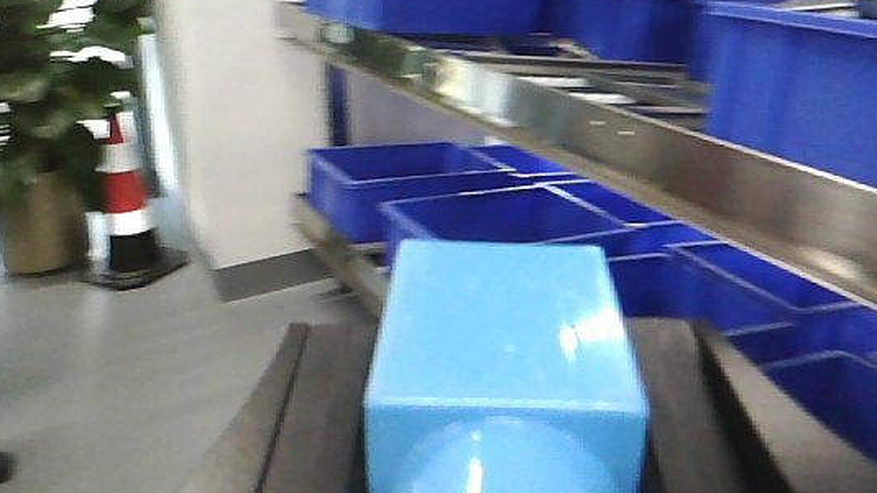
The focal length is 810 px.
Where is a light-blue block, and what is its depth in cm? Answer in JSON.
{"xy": [508, 344], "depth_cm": 9.7}
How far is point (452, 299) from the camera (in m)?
0.10
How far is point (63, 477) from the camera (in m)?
1.88
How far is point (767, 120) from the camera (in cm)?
88.9
